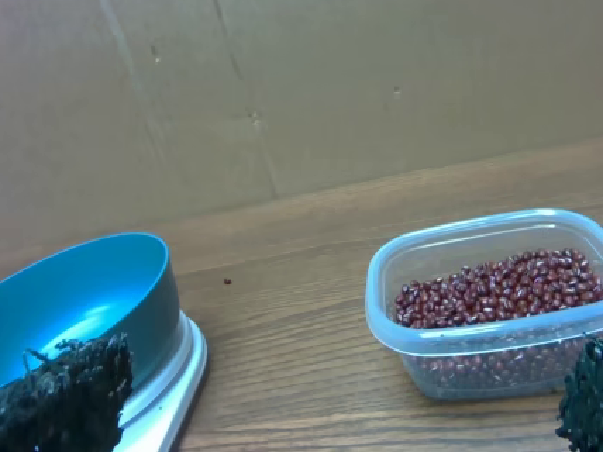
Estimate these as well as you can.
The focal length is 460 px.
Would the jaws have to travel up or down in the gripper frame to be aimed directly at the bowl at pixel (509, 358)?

Go down.

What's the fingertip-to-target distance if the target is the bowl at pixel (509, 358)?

That's about 0.189 m.

